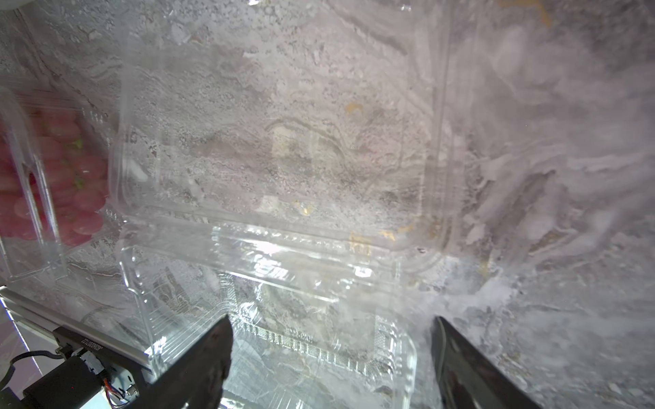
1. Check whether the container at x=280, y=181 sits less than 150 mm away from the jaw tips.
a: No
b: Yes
b: Yes
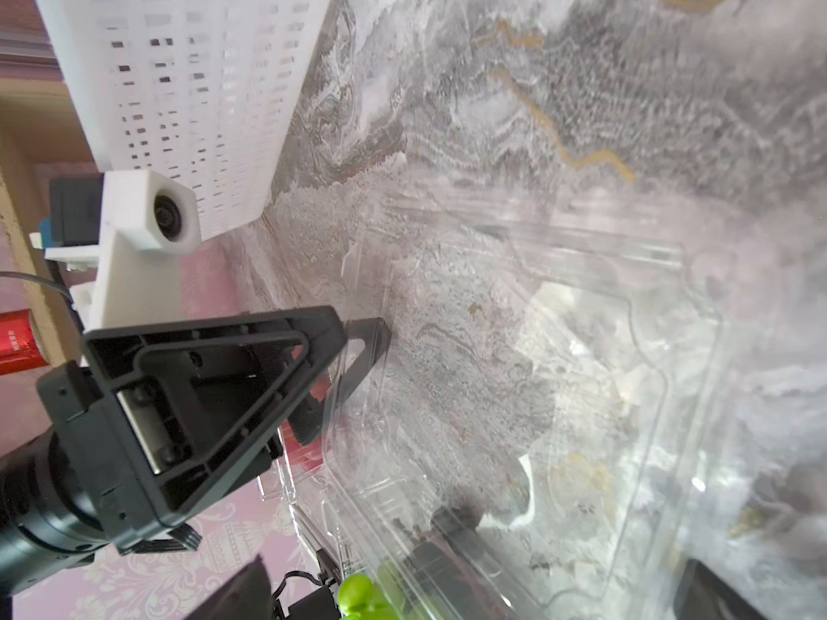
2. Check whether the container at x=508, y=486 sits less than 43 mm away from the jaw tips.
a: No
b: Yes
a: No
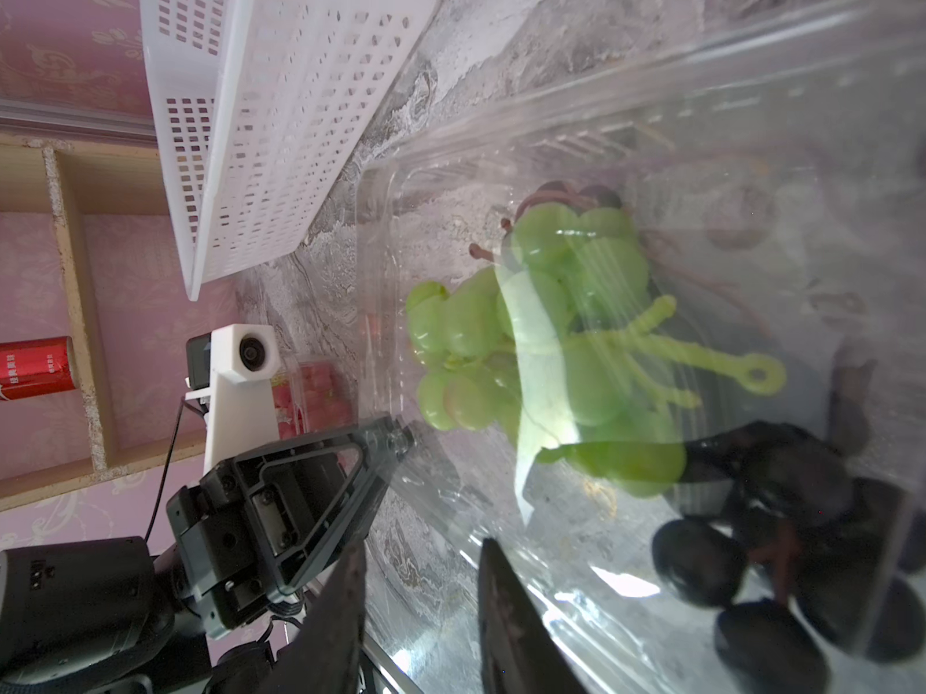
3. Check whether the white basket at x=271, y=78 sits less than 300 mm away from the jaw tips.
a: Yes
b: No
a: Yes
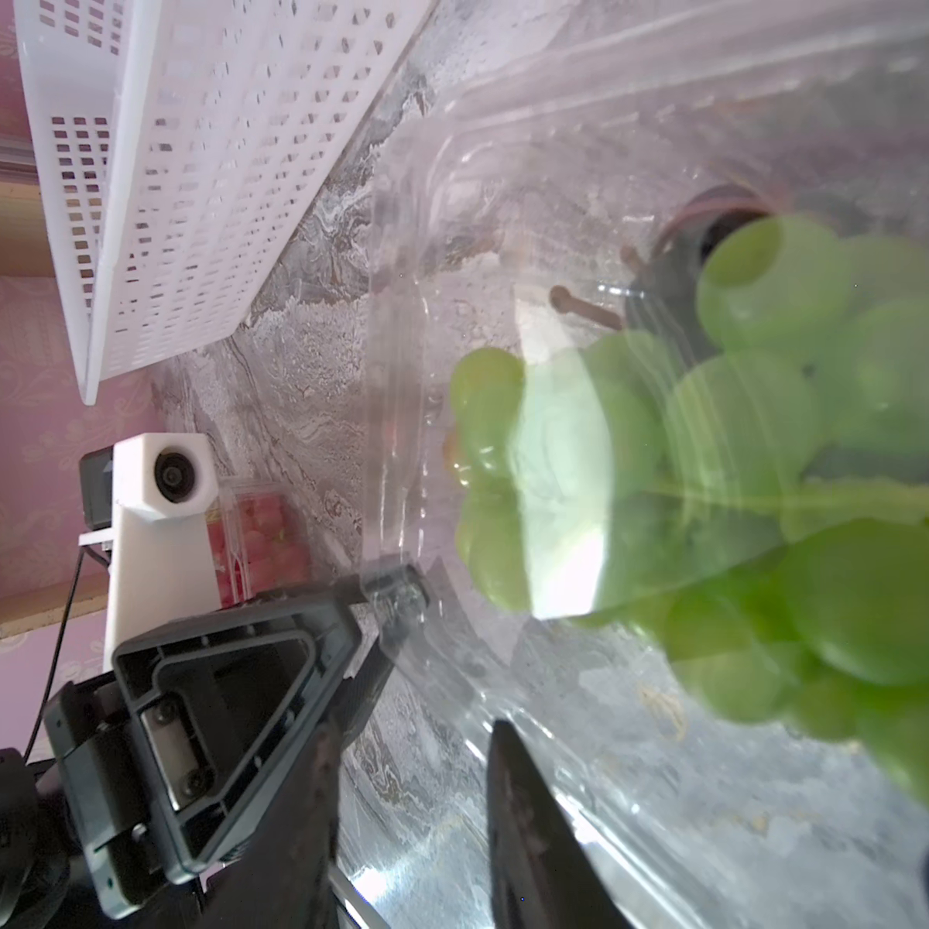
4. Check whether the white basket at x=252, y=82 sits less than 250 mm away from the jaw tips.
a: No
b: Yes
b: Yes
